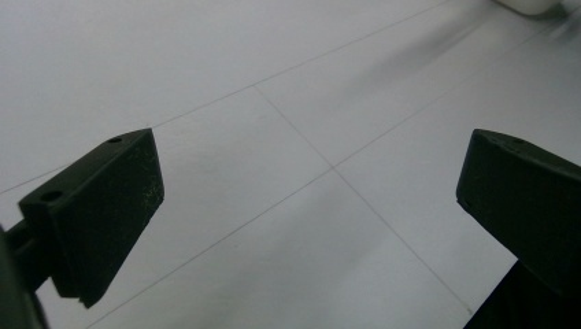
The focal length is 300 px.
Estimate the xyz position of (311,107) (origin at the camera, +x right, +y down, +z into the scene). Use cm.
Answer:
(1.6, -4.3, 22.3)

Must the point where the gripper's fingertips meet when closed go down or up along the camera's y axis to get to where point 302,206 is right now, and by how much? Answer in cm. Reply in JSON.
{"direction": "down", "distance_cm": 2.9}

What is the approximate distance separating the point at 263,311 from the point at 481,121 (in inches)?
8.40

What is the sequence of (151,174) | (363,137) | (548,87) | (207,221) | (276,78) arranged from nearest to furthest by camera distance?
(151,174), (207,221), (363,137), (276,78), (548,87)

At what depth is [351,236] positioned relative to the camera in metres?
0.170

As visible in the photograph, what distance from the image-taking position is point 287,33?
0.896 feet

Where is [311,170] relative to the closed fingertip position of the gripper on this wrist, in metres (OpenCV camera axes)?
(0.009, 0.008, 0.084)

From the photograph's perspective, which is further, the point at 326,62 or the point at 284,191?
the point at 326,62

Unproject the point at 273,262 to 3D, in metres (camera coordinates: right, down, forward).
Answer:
(-0.009, 0.052, 0.158)

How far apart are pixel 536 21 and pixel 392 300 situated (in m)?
0.363

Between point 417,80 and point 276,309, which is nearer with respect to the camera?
point 276,309

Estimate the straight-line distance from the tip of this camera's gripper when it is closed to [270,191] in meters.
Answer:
0.078

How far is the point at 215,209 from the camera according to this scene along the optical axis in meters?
0.171

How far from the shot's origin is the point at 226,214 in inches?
6.70

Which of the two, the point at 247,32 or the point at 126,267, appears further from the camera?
the point at 247,32

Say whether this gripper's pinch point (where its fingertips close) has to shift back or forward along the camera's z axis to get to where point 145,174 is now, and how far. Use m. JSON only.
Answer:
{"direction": "back", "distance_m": 0.027}

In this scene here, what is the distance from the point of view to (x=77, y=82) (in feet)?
0.706

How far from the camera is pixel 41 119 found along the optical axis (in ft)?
0.636

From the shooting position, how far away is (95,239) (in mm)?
61

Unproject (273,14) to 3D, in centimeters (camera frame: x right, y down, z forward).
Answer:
(-1.7, -14.6, 28.8)

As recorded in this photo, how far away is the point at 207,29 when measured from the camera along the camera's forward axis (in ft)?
0.871

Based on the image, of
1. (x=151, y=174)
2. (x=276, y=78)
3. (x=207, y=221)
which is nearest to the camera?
(x=151, y=174)

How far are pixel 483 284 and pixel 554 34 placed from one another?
30.9 cm

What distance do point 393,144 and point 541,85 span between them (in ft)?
0.558

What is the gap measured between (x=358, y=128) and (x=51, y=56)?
0.240 meters

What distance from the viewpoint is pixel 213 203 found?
173 mm

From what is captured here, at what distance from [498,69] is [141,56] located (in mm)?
312
